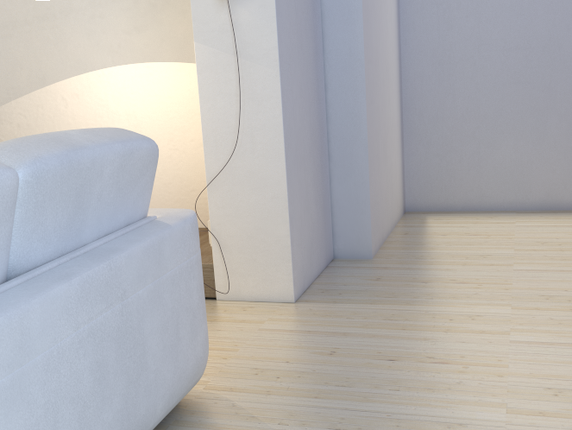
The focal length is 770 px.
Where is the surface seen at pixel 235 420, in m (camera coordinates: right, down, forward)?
(-0.14, 0.58, 2.15)

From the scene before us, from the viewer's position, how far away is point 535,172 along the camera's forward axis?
4642 millimetres

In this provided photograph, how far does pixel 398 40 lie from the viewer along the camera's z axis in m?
4.60

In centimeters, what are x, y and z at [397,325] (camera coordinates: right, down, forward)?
(41, 41, 285)

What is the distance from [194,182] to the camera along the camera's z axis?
3980mm

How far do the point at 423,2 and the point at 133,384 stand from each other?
3.46 metres

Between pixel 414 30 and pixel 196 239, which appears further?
pixel 414 30

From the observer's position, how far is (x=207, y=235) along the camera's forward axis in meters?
3.83

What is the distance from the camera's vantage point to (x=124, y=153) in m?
1.94

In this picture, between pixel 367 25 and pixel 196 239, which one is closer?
pixel 196 239

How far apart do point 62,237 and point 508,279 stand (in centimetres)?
218

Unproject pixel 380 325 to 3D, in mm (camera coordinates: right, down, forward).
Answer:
(349, 410, 2864)

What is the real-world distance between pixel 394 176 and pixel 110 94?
1670mm

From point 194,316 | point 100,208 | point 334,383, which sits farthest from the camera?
point 334,383

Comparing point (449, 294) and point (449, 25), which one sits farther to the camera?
point (449, 25)

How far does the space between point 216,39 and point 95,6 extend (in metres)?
1.20

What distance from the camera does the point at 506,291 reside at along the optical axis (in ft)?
10.4

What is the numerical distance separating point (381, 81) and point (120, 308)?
104 inches

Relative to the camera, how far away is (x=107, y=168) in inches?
73.6

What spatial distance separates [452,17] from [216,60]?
2.05m

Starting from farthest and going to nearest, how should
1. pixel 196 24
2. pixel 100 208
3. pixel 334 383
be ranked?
pixel 196 24
pixel 334 383
pixel 100 208

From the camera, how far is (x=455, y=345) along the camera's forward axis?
2621 millimetres

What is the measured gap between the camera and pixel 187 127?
3.93m
